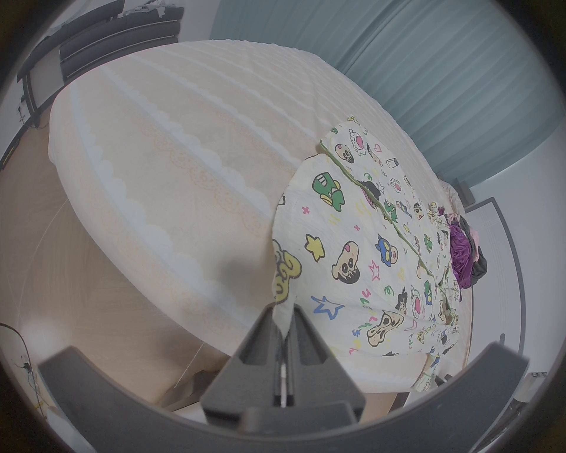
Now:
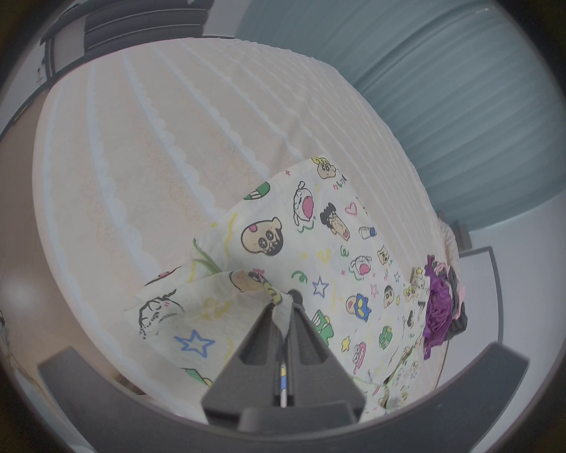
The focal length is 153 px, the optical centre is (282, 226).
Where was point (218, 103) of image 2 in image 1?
[255, 88]
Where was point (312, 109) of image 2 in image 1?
[319, 91]
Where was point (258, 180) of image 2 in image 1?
[312, 141]
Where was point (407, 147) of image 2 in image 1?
[397, 117]
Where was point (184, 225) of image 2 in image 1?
[277, 169]
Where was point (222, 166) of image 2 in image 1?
[284, 131]
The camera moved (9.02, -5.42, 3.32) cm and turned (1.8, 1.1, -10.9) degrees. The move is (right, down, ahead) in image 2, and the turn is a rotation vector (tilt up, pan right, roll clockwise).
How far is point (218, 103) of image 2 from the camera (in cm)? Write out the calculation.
Match in image 1: (255, 88)
Lens distortion: too large to triangulate
Estimated depth: about 18.1 cm
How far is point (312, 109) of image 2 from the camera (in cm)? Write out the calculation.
Match in image 1: (319, 91)
Lens distortion: too large to triangulate
Estimated depth: about 30.8 cm
